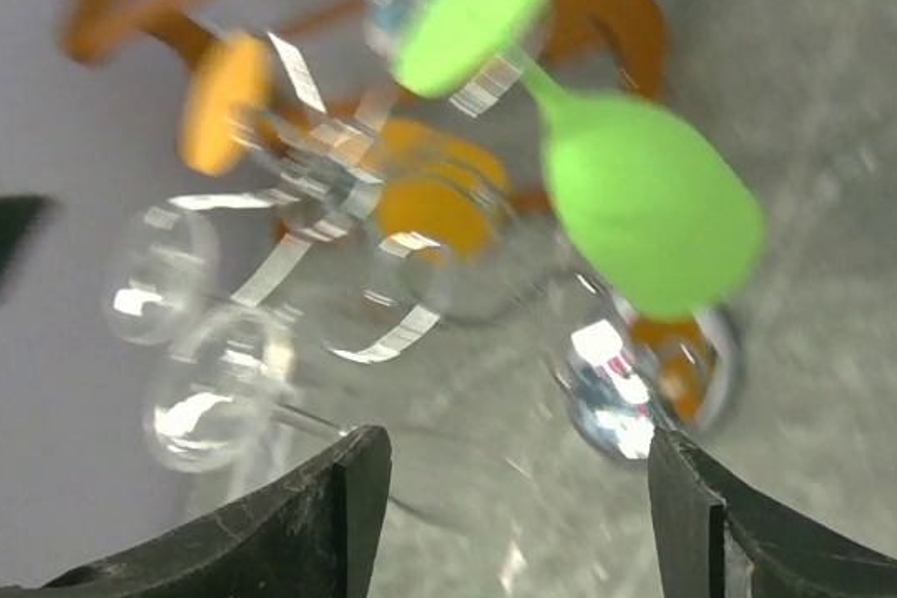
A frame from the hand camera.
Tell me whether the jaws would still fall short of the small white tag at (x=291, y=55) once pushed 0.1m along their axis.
Yep

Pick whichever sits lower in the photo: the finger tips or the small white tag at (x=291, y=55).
In the photo, the finger tips appear lower than the small white tag at (x=291, y=55).

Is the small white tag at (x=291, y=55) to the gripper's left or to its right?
Left, judging by the image.

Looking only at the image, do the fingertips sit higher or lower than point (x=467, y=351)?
The fingertips are lower in the image.

